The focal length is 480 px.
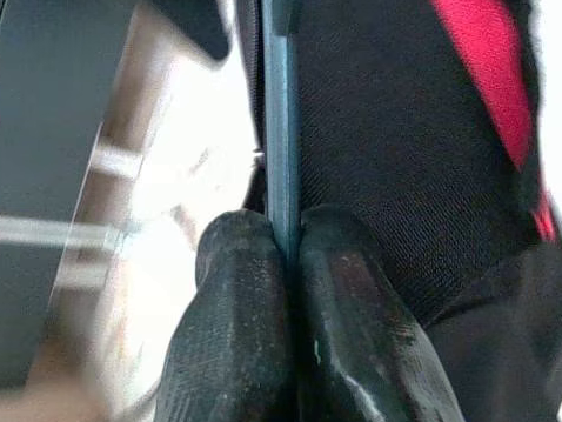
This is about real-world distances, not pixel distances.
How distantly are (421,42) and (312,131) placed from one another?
0.119 feet

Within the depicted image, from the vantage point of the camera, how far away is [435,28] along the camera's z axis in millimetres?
115

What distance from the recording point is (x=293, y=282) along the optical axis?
0.076 meters

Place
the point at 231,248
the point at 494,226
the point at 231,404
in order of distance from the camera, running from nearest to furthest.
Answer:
the point at 231,404 < the point at 231,248 < the point at 494,226

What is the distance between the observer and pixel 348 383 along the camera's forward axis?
2.16 inches

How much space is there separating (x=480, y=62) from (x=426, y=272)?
0.173 feet

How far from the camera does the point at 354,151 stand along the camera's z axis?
4.27 inches

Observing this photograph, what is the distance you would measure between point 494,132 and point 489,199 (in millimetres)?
18

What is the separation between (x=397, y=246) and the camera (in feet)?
0.338

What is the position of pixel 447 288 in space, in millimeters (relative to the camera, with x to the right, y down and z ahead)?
(34, 16, 99)

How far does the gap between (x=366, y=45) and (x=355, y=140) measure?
2.5cm

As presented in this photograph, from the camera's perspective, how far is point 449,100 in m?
0.114

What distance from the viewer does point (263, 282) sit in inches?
2.65

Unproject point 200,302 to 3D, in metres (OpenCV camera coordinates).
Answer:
(-0.011, 0.013, 0.065)

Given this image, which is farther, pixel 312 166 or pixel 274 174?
pixel 312 166

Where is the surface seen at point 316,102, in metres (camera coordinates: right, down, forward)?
(0.008, -0.025, 0.109)

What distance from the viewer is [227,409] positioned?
0.051 metres

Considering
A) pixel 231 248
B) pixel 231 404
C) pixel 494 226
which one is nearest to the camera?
pixel 231 404

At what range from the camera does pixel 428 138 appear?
0.360ft

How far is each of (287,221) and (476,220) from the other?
0.043 m

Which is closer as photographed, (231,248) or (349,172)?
(231,248)

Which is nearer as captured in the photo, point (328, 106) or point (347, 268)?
point (347, 268)
